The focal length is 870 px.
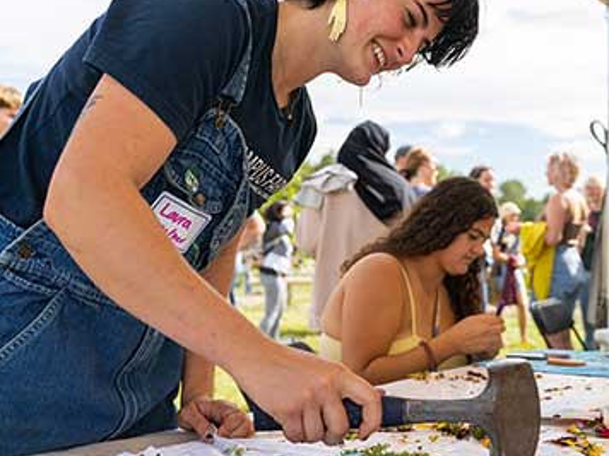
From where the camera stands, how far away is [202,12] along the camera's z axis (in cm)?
103

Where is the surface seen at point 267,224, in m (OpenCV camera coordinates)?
(-0.35, -0.03, 8.35)

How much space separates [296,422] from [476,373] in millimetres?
1328

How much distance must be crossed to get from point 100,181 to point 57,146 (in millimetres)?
233

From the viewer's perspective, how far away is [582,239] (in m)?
6.02

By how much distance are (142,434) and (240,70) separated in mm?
582

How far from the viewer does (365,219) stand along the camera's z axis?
430 cm

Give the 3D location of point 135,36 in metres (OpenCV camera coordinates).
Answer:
(-0.19, -0.21, 0.97)

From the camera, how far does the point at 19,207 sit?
1.11m

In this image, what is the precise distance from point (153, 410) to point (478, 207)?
1672 millimetres

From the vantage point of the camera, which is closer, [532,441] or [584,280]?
[532,441]

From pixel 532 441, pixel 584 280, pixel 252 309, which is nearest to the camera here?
pixel 532 441

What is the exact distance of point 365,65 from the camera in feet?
3.97

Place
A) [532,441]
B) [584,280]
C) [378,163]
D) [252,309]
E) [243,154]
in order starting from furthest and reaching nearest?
1. [252,309]
2. [584,280]
3. [378,163]
4. [243,154]
5. [532,441]

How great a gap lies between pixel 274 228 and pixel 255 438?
6817 millimetres

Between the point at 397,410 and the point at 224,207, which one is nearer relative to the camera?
the point at 397,410

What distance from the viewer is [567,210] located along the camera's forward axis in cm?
585

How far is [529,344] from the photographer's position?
25.9ft

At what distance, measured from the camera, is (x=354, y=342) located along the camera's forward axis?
8.23 ft

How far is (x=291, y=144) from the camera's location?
1.32 m

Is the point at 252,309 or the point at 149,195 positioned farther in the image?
the point at 252,309

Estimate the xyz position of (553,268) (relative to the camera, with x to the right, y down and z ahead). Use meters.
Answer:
(1.70, 0.28, 5.90)

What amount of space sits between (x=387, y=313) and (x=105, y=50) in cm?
170
